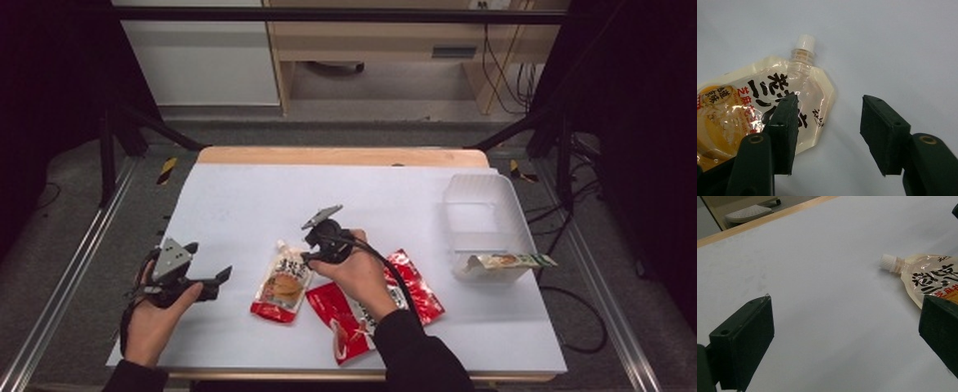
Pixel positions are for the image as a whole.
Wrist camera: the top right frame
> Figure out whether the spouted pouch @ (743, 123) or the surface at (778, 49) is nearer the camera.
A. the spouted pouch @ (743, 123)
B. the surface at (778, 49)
A.
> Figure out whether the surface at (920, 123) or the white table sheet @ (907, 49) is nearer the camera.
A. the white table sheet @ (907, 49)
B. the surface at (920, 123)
B.
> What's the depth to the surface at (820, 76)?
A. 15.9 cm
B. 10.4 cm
A.
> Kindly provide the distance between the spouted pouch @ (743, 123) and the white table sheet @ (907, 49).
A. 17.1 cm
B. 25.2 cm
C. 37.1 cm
A.
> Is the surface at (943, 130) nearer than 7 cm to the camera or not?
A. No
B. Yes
A.
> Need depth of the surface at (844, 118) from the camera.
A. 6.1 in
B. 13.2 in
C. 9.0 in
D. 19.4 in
A.
